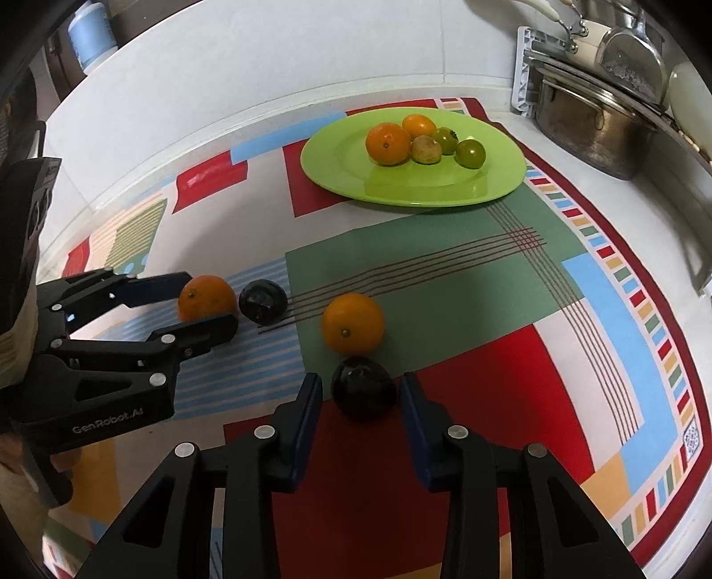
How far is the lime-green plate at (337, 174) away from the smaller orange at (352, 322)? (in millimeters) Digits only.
155
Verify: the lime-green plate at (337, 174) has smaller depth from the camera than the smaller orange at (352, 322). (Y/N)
N
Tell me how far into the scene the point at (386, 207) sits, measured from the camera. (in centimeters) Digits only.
20.5
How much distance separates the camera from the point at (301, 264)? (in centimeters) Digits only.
18.3
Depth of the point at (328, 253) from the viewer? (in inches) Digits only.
7.3
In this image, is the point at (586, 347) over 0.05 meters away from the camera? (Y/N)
Y
